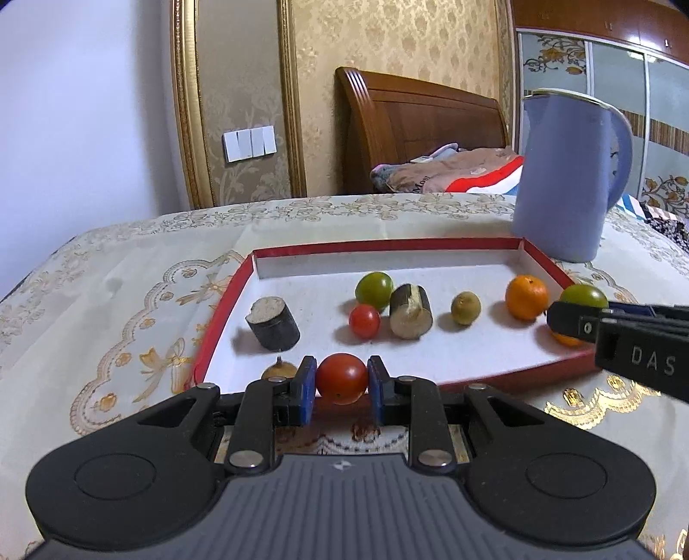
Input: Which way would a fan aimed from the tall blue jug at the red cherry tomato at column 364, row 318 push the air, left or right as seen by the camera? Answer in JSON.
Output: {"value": "left"}
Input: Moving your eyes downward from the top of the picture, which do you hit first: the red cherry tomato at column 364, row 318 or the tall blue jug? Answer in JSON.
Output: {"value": "the tall blue jug"}
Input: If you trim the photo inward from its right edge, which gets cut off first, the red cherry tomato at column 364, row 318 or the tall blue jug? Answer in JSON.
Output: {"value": "the tall blue jug"}
